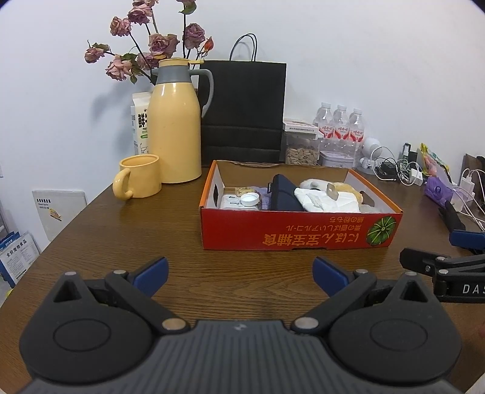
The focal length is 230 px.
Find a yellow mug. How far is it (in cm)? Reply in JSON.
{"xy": [138, 178], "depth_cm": 44.7}
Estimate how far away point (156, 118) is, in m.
0.475
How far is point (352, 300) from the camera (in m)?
0.069
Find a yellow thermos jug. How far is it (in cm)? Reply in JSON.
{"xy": [174, 110], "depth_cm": 47.2}
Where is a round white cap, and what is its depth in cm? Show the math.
Pixel: (248, 198)
Opposite edges: (240, 199), (259, 199)
Apparent span = 259 - 240 = 19 px
Physical span: about 3.2 cm
Depth = focal length * physical span / apparent span = 230 * 3.2 / 19 = 38.7 cm
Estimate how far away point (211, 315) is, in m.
0.223
